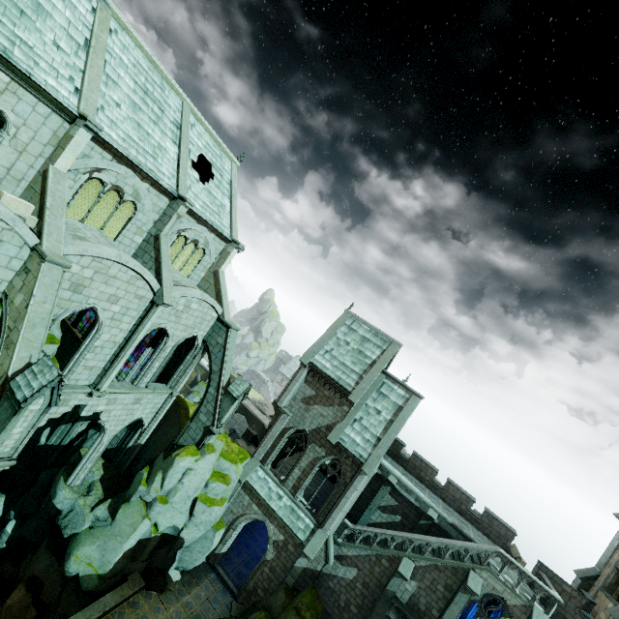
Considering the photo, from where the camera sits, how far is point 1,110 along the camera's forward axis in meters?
11.5

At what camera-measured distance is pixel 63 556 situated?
1981 cm

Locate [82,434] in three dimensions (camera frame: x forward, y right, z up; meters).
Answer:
(24.53, -17.98, -9.93)

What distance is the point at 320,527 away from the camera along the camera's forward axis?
2139 centimetres

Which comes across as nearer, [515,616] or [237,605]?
[515,616]

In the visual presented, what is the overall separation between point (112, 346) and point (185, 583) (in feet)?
54.7

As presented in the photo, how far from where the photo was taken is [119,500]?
19.6 meters

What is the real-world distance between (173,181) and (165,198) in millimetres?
1196

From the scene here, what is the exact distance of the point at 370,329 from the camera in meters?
25.8

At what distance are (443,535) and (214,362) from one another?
20.2 meters

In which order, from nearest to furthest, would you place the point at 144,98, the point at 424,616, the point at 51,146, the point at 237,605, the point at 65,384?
1. the point at 51,146
2. the point at 65,384
3. the point at 144,98
4. the point at 424,616
5. the point at 237,605

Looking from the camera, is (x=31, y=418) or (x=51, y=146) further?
(x=51, y=146)

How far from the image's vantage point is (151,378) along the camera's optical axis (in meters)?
20.2

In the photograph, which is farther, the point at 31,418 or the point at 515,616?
the point at 515,616

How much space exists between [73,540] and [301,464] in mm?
14224

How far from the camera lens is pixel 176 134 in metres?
19.5

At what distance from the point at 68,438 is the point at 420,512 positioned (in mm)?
27443

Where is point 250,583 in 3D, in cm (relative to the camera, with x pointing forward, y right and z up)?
(2148, -406, -1903)

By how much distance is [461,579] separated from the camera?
18.9 metres

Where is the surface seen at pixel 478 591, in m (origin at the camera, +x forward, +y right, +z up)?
(17.92, 9.77, -16.33)

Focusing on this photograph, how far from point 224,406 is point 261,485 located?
24.2ft

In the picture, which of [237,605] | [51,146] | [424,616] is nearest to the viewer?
[51,146]

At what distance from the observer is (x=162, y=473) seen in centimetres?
1894
